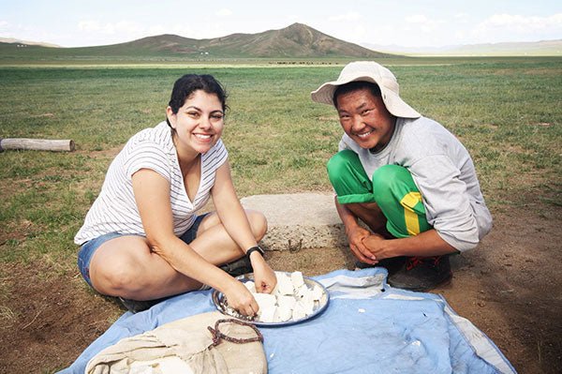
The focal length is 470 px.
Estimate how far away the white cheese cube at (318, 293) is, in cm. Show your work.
Endpoints: (319, 284), (319, 301)
Actual span ~ 10.4 cm
Apparent span = 301 - 284 = 17 px
Depth = focal length * actual span / apparent span = 470 * 10.4 / 17 = 287.5 cm
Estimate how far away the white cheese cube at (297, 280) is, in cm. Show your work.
Endpoints: (295, 271), (299, 287)
Actual span ~ 10.4 cm
Apparent span = sqrt((299 - 295)**2 + (287 - 271)**2) = 16 px
Depth = focal length * actual span / apparent span = 470 * 10.4 / 16 = 305.5 cm
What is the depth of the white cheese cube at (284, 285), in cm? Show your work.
Endpoints: (284, 272), (284, 295)
Actual span ~ 13.7 cm
Apparent span = 295 - 272 = 23 px
Depth = focal length * actual span / apparent span = 470 * 13.7 / 23 = 280.0 cm
